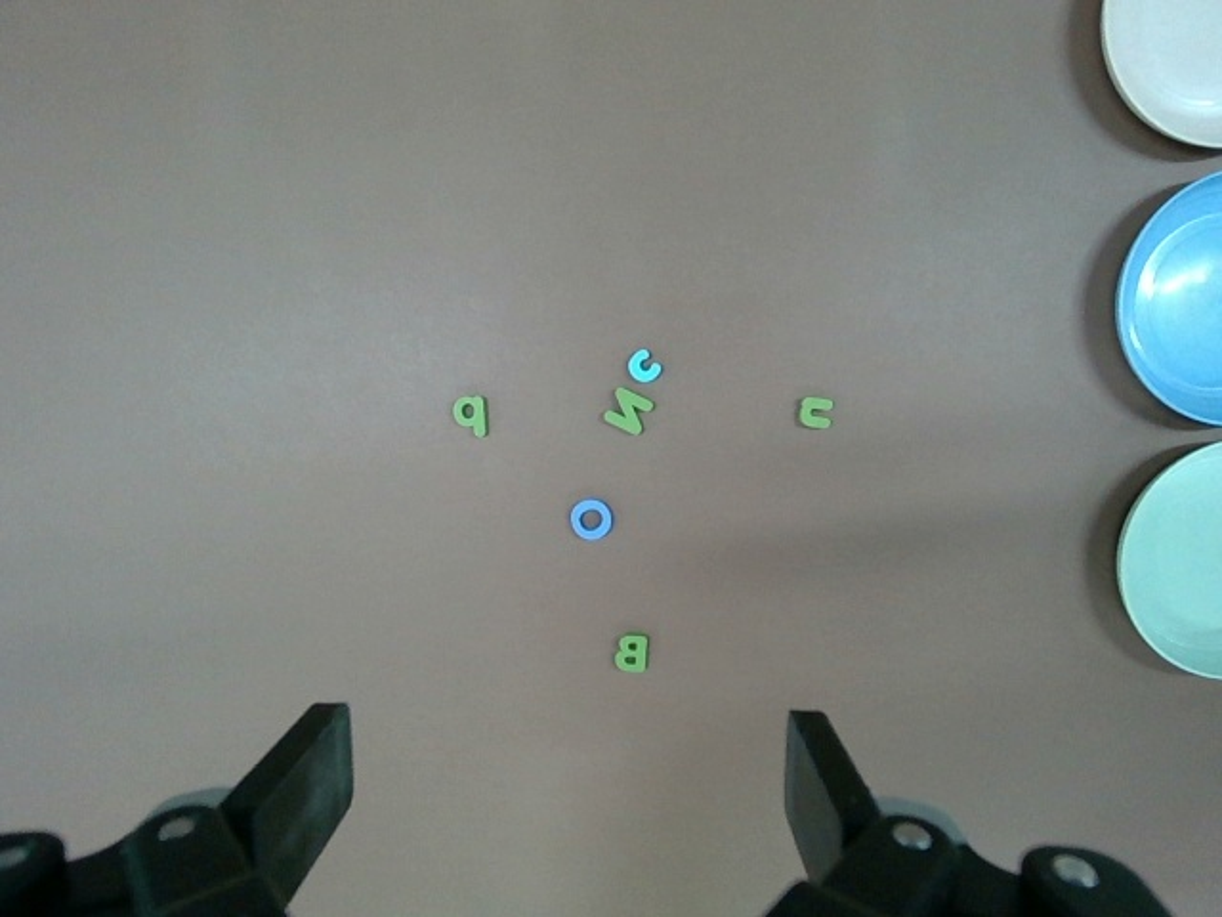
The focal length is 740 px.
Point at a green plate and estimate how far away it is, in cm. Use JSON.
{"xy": [1182, 558], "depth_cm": 61.0}
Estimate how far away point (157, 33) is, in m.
0.572
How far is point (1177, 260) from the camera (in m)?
0.592
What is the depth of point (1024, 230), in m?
0.591
